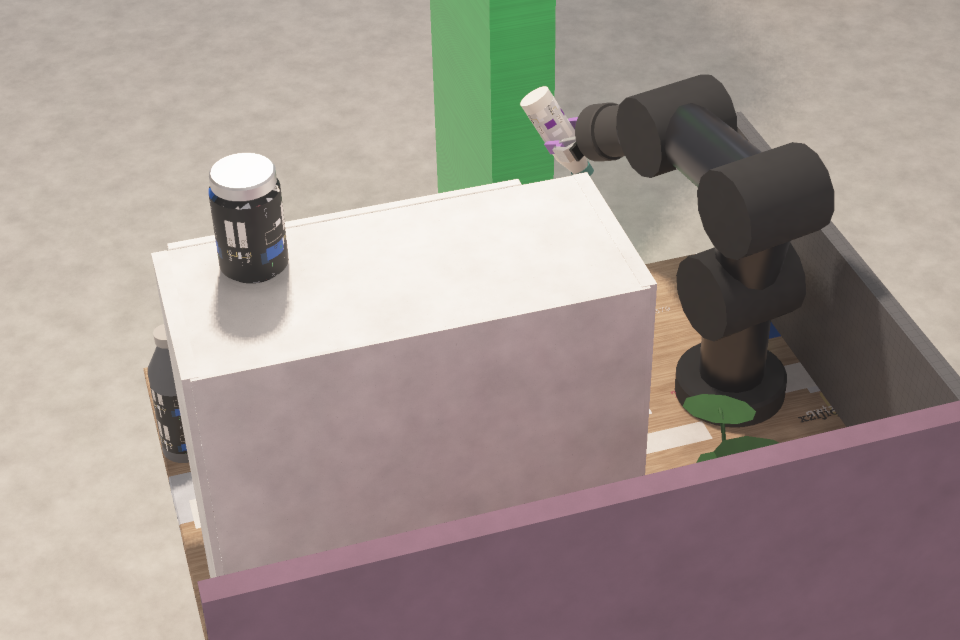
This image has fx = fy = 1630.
<question>Estimate how far from the lens the bottle near (552,124) is.</question>
<answer>7.3 feet</answer>
<question>3 feet: is the jar near (248,218) farther than that from the camera?</question>
<answer>yes</answer>
<question>What distance is there between point (759,404) and the bottle near (552,124)?</question>
<answer>1.6 feet</answer>
<question>I need to know which of point (868,590) and point (159,336) is farther from the camera.</question>
<answer>point (159,336)</answer>
<question>Please report the distance between the lens and point (692,574).</question>
<answer>4.0 feet</answer>
<question>Which is at less depth: point (702,340) or point (514,475)?</question>
<answer>point (514,475)</answer>
<question>Which is closest to the camera between point (146,440) and point (759,404)?</question>
<answer>point (759,404)</answer>
<question>I'd like to know the distance between point (868,590) and point (702,340).</question>
<answer>2.4 feet</answer>
